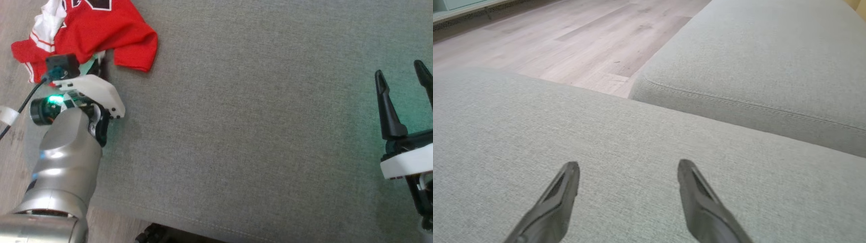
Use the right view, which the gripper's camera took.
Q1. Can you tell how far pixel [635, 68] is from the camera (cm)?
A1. 132cm.

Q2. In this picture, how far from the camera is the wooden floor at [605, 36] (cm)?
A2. 177cm.

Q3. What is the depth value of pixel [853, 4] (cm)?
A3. 121cm.

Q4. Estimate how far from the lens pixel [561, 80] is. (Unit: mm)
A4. 1199mm.

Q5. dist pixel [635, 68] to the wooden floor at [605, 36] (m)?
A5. 0.60m.

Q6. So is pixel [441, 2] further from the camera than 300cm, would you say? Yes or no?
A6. No.

